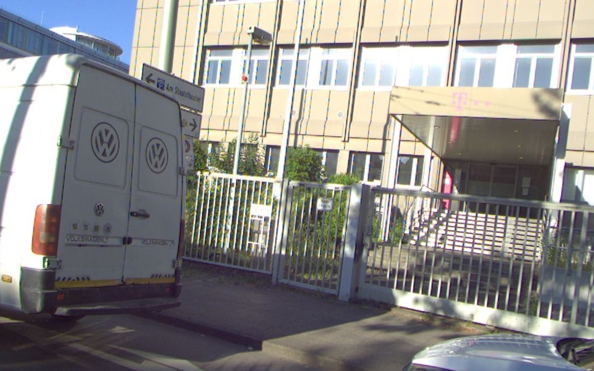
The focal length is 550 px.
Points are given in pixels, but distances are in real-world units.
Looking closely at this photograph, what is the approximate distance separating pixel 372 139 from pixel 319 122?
2.96 m

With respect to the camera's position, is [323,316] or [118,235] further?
[323,316]

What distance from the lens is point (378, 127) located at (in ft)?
90.5

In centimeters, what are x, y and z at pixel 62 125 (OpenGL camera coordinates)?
(-193, 47, -447)

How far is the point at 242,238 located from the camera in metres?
12.8

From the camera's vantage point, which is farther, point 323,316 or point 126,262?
point 323,316

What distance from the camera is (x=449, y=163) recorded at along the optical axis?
26.5 m

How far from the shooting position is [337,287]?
1119 centimetres

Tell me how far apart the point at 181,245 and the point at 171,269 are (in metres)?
0.28

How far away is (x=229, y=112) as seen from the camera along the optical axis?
1227 inches

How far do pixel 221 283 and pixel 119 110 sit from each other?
556 centimetres

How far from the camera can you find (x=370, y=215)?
9692 mm

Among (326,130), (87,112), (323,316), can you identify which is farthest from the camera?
(326,130)

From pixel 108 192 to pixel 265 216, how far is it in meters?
5.99

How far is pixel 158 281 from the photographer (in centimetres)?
550

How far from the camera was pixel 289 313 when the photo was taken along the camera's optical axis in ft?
27.0

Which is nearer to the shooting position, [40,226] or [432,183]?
[40,226]

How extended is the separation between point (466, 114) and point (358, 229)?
8219mm

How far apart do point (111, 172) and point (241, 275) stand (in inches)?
243

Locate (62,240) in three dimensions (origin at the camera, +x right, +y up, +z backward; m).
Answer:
(-1.91, -0.43, -4.39)

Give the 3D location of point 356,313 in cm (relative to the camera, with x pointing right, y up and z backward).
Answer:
(95, -197, -883)

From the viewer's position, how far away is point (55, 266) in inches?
170

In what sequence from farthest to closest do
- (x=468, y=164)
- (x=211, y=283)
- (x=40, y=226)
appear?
(x=468, y=164) → (x=211, y=283) → (x=40, y=226)
